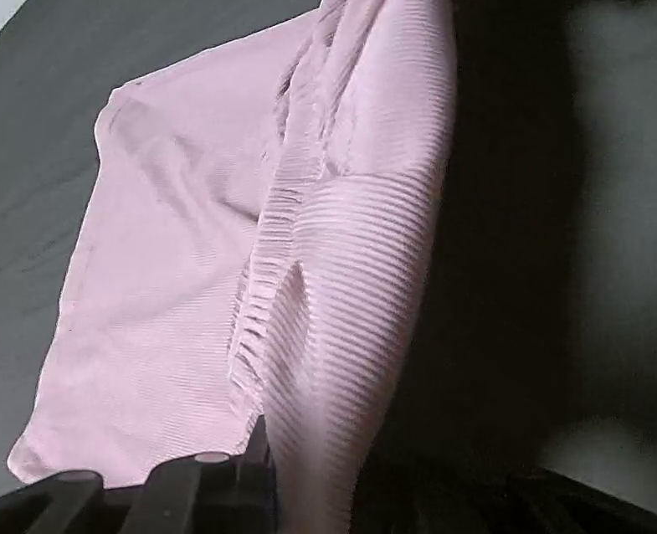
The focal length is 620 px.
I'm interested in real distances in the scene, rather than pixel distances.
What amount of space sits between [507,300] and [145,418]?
174 millimetres

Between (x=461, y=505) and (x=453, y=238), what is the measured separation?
0.430ft

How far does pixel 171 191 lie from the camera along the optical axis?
0.308 meters

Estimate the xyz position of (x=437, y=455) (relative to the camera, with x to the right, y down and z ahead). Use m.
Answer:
(0.034, 0.058, 0.184)

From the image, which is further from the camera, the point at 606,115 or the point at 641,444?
the point at 606,115

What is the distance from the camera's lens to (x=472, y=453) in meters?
0.178

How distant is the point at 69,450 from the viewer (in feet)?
0.997

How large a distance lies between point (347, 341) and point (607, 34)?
0.152 meters

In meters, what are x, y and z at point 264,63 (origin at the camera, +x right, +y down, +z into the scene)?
(-0.031, -0.101, 0.295)

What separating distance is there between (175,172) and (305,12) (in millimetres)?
110

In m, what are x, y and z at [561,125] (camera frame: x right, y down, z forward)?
(0.078, -0.047, 0.194)

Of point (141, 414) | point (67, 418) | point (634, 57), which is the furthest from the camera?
point (67, 418)

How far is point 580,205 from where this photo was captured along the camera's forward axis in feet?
0.595

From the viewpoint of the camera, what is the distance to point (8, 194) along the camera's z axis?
21.34 inches

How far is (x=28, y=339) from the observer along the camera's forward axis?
1.344 ft

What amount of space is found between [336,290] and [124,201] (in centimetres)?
24.6

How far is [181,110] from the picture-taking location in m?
0.330

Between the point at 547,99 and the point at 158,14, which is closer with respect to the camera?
the point at 547,99

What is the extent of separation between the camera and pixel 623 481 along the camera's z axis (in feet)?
0.478

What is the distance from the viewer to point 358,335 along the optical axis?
0.398 feet

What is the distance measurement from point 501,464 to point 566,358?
0.118 ft

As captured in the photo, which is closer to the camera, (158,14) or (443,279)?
(443,279)

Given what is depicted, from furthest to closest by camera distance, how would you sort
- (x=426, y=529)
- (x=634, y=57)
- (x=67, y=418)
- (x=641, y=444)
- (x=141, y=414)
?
(x=67, y=418) > (x=141, y=414) > (x=634, y=57) > (x=641, y=444) > (x=426, y=529)
